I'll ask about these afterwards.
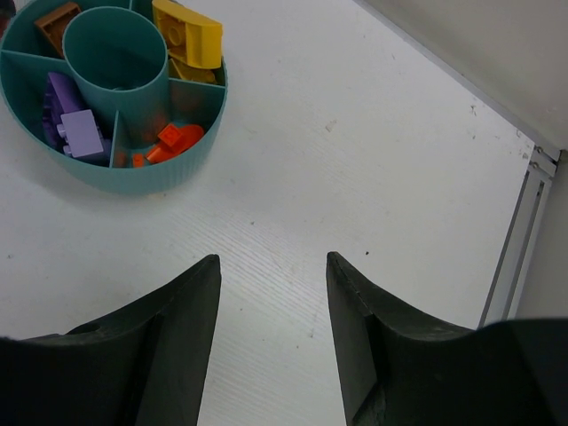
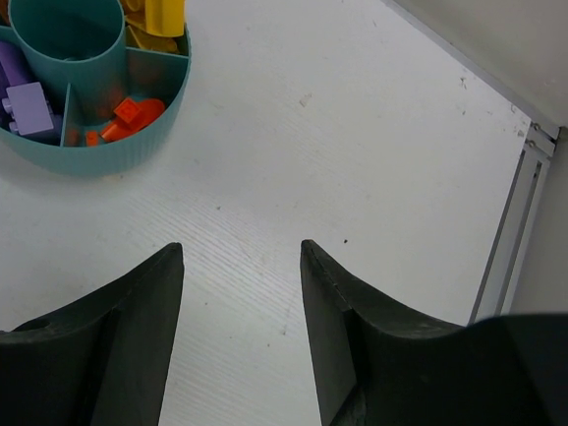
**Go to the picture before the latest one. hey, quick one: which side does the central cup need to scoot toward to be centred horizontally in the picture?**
Right

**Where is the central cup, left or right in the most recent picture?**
Left

